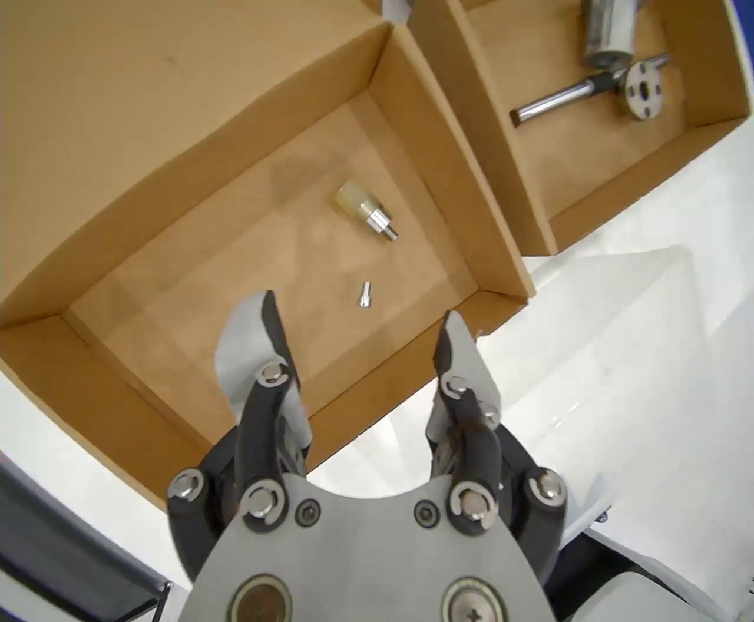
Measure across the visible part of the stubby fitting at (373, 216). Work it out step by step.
Physical size: about 6.1 cm
Edge pixels: (340, 187), (397, 236)
Size in the image = sqrt((397 - 340)^2 + (236 - 187)^2) = 75 px
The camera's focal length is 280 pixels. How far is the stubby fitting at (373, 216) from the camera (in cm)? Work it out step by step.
Distance from the camera = focal length * physical size / size in the image = 280 * 6.1 / 75 = 22.8 cm
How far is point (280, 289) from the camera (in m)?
0.237
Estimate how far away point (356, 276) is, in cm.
25.1
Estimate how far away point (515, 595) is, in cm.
4.8
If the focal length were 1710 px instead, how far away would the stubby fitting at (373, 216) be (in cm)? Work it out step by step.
Distance from the camera = focal length * physical size / size in the image = 1710 * 6.1 / 75 = 139.1 cm
